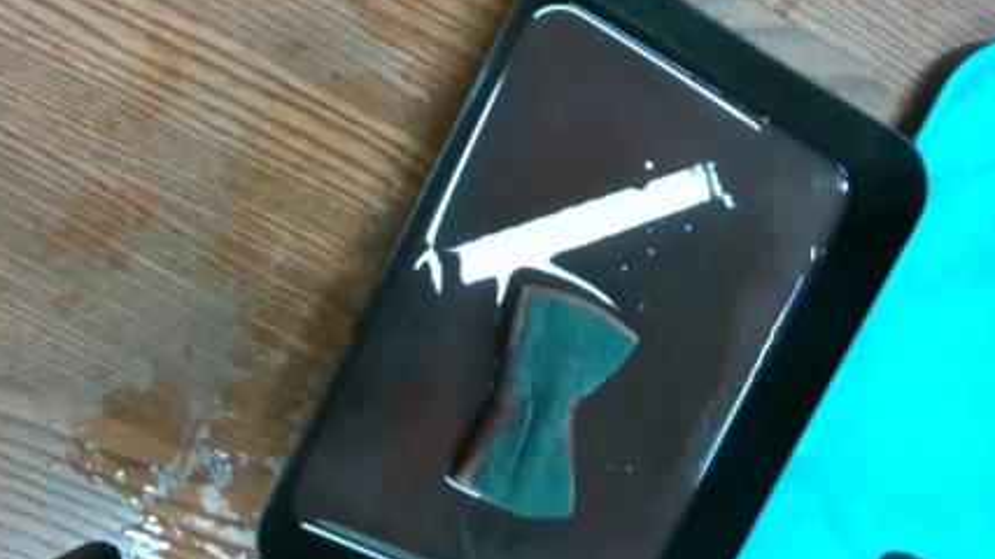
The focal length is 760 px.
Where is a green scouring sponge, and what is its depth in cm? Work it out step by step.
Position in the image: (569, 348)
Endpoints: (503, 508), (585, 303)
Size in pixels = √((585 − 503)² + (508 − 303)²) = 221 px
Real size ≈ 9.5 cm
Depth = focal length × real size / size in pixels = 760 × 9.5 / 221 = 32.7 cm
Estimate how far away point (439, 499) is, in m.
0.337
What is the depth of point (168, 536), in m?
0.323
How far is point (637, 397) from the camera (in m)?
0.344
